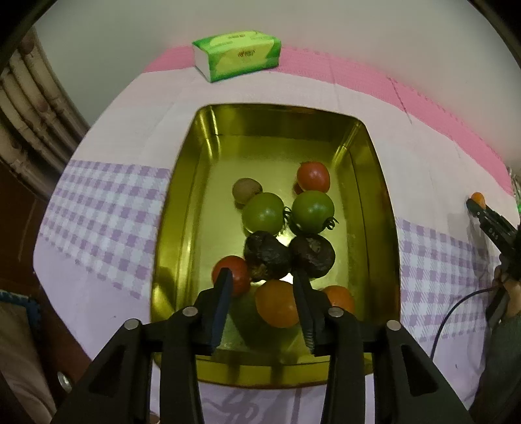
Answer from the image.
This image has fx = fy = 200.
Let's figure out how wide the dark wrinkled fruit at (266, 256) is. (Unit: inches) Approximately 1.3 inches
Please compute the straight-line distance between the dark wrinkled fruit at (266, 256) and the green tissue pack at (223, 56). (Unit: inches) Approximately 11.7 inches
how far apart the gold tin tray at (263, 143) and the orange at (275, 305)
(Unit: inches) Approximately 6.5 inches
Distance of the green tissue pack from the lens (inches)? Approximately 8.9 inches
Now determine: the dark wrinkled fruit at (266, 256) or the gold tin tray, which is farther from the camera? The gold tin tray
